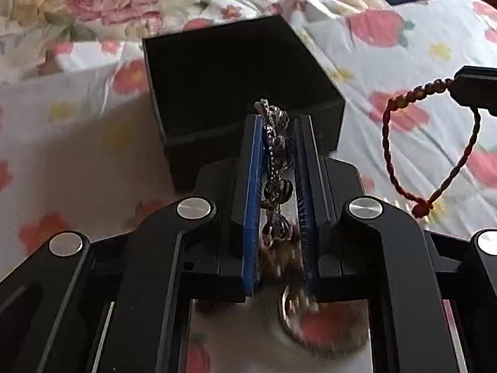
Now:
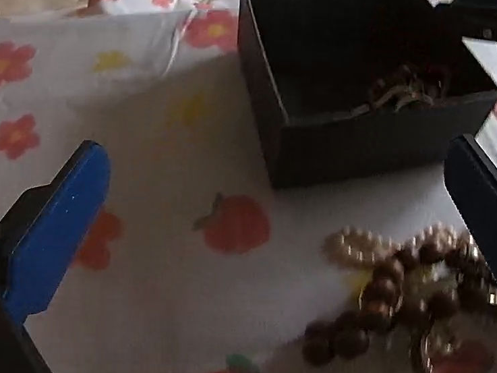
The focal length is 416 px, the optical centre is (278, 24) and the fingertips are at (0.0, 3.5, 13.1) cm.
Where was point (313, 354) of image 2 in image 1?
[200, 307]
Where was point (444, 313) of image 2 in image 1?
[297, 277]
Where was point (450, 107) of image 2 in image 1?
[300, 116]
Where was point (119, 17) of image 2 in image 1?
[67, 74]
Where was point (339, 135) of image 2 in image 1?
[207, 146]
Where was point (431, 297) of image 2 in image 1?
[286, 264]
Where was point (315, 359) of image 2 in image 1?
[202, 311]
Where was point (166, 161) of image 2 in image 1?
[102, 181]
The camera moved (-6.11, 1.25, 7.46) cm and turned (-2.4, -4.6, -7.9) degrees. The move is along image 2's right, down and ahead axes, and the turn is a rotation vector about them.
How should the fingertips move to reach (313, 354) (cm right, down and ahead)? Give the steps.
Match in image 1: (200, 307)
Lens distortion: too large to triangulate
Depth ≈ 12.4 cm
Right of the camera ≈ 1.3 cm
Down from the camera ≈ 12.8 cm
From the fingertips = (right, down, depth) - fingertips = (1.3, 12.8, 12.4) - (0.0, 3.5, 13.1) = (1.3, 9.3, -0.7) cm
Is that point where the fingertips would close? no
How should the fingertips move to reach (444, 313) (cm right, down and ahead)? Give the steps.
Match in image 1: (297, 277)
Lens distortion: too large to triangulate
Depth ≈ 13.4 cm
Right of the camera ≈ 7.0 cm
Down from the camera ≈ 12.2 cm
From the fingertips = (right, down, depth) - fingertips = (7.0, 12.2, 13.4) - (0.0, 3.5, 13.1) = (7.0, 8.7, 0.3) cm
Is that point where the fingertips would close? no
